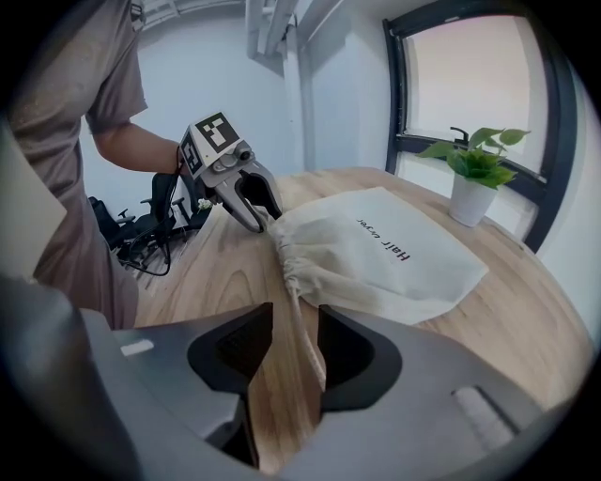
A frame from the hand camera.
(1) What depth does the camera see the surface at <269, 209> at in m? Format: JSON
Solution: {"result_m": 0.254}
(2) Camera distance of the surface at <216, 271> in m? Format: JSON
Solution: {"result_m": 0.177}
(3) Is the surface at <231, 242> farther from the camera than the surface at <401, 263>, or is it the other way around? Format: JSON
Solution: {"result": "surface at <231, 242>"}
